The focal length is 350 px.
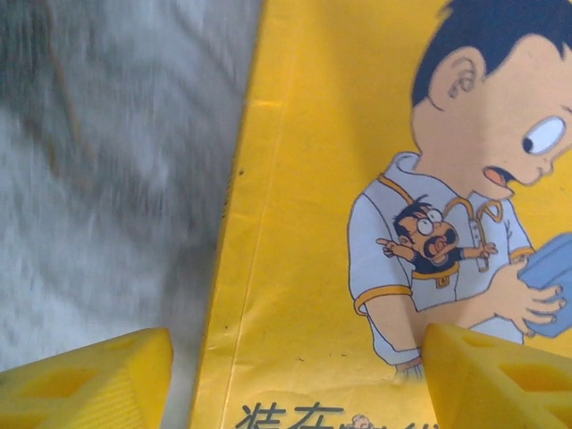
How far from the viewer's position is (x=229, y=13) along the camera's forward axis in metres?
0.10

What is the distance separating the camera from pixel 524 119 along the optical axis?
8.5cm

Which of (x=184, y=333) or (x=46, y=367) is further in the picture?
(x=184, y=333)

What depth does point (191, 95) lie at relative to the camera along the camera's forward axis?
99 millimetres

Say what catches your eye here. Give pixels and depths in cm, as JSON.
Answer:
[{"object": "yellow book", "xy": [304, 179], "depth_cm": 8.8}]

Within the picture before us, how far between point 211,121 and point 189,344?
0.07 m

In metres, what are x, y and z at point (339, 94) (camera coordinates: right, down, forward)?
(0.012, -0.029, 0.085)

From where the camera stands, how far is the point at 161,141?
0.10m

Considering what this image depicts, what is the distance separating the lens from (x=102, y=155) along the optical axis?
0.335 feet

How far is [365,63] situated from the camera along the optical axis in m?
0.08

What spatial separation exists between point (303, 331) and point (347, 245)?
0.03 meters

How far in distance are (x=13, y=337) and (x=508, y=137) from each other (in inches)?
6.08

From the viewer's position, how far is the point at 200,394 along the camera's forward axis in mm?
101

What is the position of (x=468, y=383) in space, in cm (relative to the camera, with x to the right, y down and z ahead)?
(3.6, 3.4, 7.0)

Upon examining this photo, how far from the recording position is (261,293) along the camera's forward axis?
9.4 centimetres

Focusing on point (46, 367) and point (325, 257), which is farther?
point (325, 257)

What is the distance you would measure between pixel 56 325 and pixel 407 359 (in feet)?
0.35
